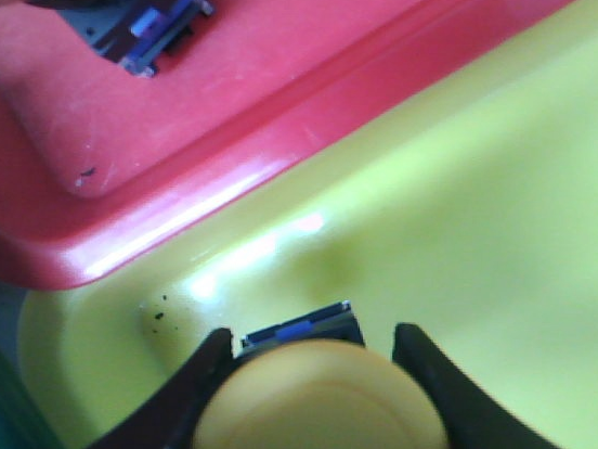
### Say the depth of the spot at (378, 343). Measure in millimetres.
177 mm

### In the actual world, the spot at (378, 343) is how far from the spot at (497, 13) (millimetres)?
105 mm

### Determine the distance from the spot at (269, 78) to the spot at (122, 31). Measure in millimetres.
48 mm

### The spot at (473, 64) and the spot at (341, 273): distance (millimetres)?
75 mm

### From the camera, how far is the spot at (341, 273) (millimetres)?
175 mm

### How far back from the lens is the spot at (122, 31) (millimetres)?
136 mm

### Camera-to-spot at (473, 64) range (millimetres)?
138 mm

